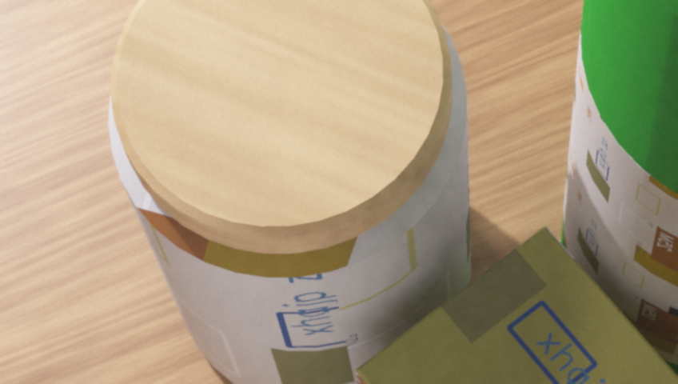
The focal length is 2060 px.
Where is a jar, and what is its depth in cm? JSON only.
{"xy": [295, 174], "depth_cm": 47.7}
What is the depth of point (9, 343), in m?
0.617
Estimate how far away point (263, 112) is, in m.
0.484
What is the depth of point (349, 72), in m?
0.486
